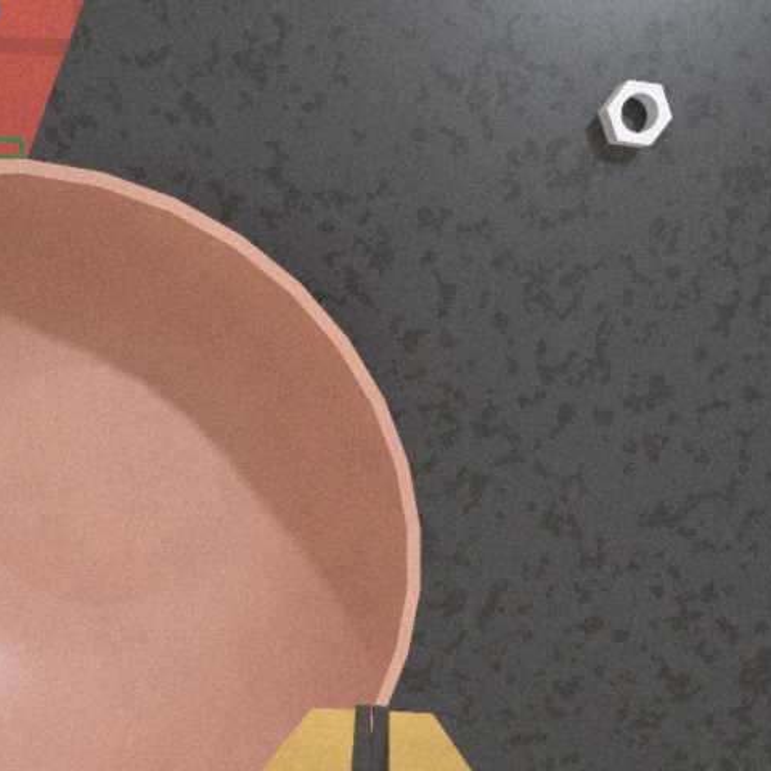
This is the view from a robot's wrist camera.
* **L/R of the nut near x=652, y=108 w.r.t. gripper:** Right.
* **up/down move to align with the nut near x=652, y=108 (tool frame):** Up by 8.9 centimetres.
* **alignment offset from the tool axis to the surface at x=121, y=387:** Left by 7.7 centimetres, then up by 1.0 centimetres.
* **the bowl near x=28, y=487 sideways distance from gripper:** Left by 10.6 centimetres.
